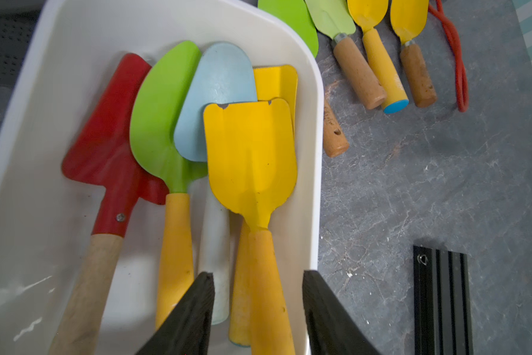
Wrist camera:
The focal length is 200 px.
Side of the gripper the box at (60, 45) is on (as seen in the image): left
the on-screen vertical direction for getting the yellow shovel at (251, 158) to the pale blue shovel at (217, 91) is up
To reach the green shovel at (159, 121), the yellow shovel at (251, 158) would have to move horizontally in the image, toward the left.
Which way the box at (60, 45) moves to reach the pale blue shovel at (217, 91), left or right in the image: right.
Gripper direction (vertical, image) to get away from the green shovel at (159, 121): down.
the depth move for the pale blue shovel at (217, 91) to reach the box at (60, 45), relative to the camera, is closer
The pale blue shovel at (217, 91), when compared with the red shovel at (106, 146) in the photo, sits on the right.
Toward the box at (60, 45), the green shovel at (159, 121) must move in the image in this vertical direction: up.
